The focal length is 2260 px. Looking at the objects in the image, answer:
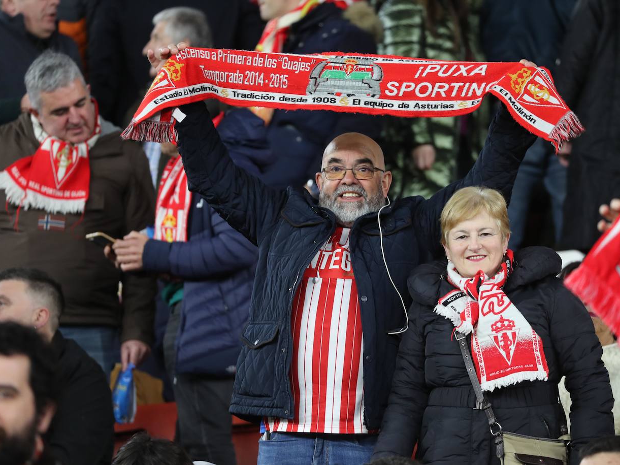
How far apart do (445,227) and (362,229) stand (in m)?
0.60

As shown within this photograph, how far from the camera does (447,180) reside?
14191 mm

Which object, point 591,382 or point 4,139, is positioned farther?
point 4,139

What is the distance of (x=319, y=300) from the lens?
27.9 ft

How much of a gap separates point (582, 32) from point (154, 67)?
14.4ft

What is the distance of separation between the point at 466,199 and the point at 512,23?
6529mm

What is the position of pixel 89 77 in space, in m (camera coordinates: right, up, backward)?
(-1.43, 1.01, -14.72)

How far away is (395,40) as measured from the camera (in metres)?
14.1

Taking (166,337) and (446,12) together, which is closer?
(166,337)

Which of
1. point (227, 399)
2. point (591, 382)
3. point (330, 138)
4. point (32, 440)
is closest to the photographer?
point (32, 440)

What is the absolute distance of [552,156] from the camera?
1441 cm

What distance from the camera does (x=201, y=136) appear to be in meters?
8.90

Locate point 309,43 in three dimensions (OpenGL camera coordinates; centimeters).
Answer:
(0, 109, -1299)

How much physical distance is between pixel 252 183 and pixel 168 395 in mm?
4866

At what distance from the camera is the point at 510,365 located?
756cm

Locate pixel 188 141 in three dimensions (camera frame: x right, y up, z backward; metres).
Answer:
(-0.48, 0.35, -8.86)

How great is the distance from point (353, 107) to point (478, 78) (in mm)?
545

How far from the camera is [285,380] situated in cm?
823

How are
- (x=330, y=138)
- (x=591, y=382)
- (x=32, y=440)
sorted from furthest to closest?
(x=330, y=138), (x=591, y=382), (x=32, y=440)

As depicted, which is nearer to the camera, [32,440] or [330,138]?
[32,440]

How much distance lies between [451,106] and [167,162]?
11.6ft

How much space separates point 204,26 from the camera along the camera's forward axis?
12.8 metres

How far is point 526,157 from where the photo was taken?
46.6 feet
